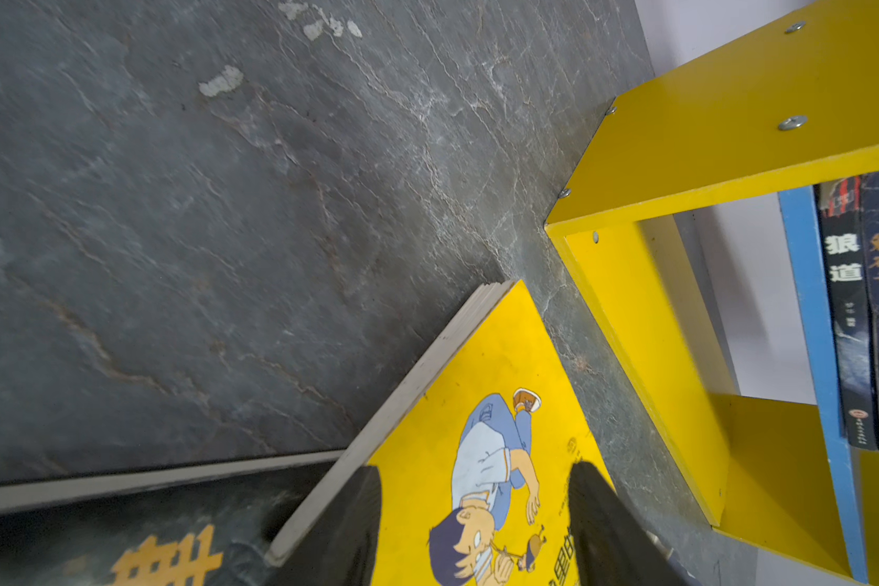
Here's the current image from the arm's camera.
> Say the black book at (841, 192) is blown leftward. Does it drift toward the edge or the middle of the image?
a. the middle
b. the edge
a.
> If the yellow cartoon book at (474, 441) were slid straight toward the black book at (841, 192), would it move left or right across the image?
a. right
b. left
a.
